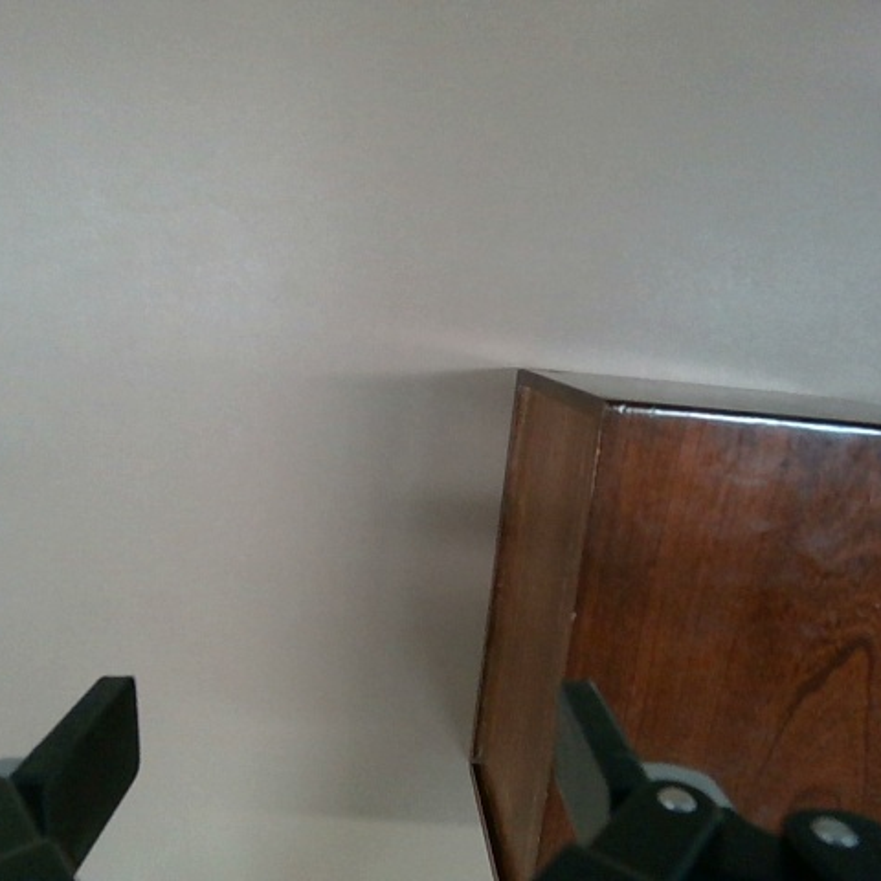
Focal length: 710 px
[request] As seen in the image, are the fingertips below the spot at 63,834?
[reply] no
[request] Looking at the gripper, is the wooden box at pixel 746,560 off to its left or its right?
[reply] right
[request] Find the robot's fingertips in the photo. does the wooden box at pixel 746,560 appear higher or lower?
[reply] higher
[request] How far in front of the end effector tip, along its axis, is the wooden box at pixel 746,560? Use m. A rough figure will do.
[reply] 0.20
